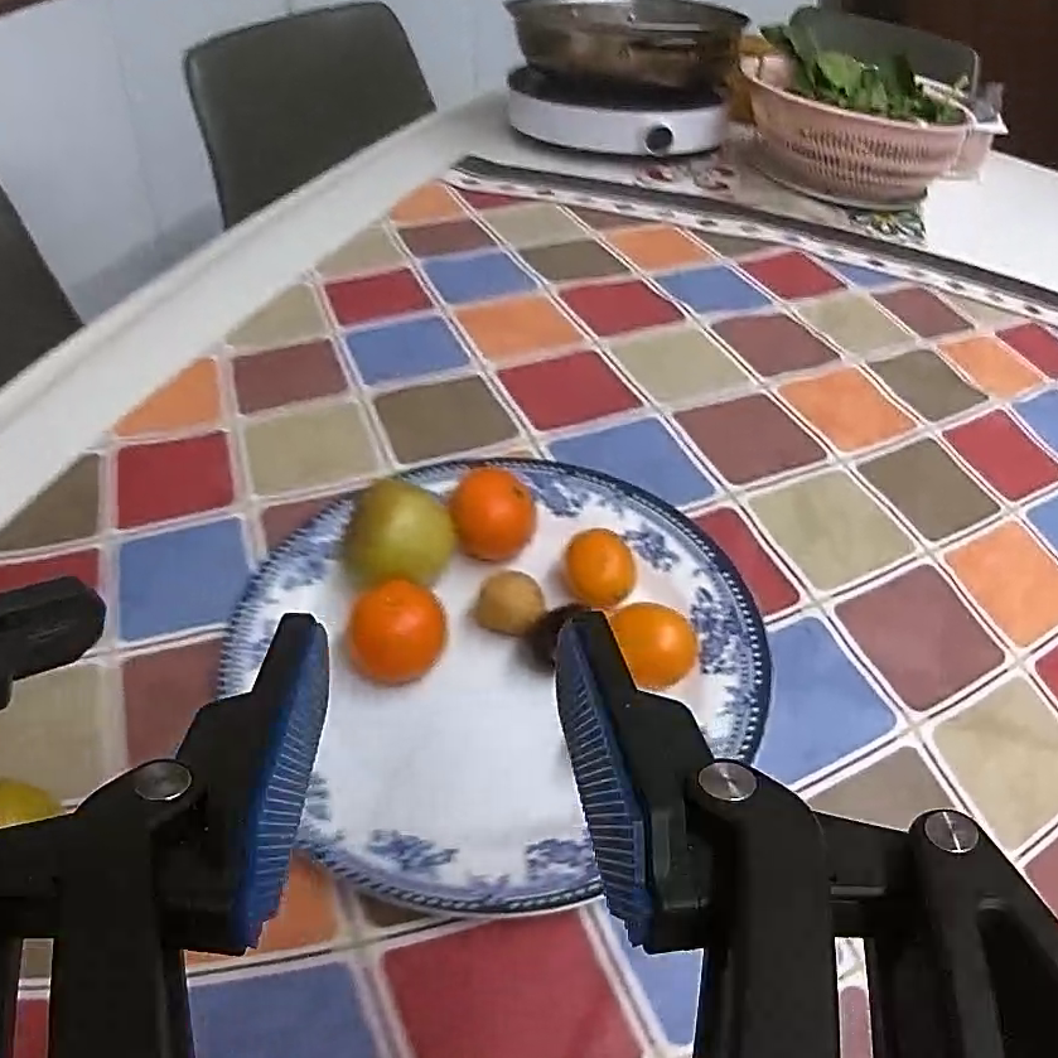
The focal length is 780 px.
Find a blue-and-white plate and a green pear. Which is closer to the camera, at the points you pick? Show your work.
Blue-and-white plate: at (440, 783), depth ≈ 25.8 cm
Green pear: at (399, 534), depth ≈ 30.7 cm
Depths: 25.8 < 30.7
Closer to the camera: blue-and-white plate
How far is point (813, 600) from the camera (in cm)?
31.2
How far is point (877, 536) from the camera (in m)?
0.338
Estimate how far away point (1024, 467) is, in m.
0.365
